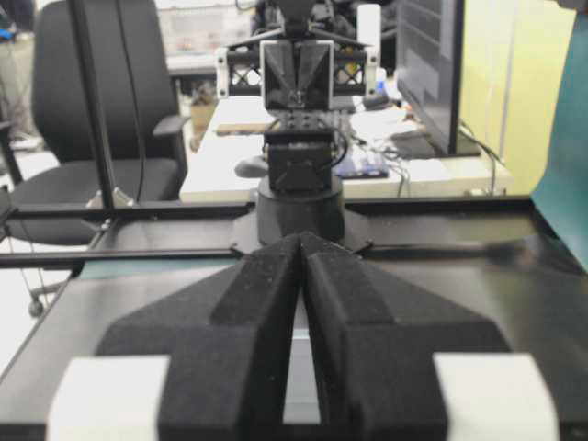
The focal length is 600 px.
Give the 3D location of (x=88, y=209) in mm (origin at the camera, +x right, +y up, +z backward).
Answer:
(-300, 30, -890)

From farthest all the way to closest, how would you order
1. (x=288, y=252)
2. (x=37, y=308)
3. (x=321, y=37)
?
1. (x=37, y=308)
2. (x=321, y=37)
3. (x=288, y=252)

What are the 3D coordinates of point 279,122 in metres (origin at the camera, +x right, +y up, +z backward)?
(-0.012, 0.119, -0.667)

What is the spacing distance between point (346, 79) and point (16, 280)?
1.80m

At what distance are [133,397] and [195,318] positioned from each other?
1.5 centimetres

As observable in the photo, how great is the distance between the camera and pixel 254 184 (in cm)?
112.7

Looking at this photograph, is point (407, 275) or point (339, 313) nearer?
point (339, 313)

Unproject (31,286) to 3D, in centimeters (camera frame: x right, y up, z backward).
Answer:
(-85.4, -18.9, -197.2)

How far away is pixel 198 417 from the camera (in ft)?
0.23

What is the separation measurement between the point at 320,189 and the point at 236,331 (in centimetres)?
61.0

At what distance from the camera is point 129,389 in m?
0.08

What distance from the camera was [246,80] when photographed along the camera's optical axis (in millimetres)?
576

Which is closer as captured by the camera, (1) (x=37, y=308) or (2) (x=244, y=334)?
(2) (x=244, y=334)

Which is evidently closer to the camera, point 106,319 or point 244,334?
point 244,334

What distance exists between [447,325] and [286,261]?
1.87 inches

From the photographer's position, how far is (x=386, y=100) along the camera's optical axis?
5.531 feet

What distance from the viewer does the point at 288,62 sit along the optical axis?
536 mm

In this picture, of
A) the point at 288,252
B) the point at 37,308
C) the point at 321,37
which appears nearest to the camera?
the point at 288,252

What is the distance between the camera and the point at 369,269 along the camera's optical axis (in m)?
0.12

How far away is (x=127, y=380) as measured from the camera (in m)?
0.08

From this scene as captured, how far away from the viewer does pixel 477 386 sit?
0.253 ft

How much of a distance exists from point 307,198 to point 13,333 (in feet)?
4.91
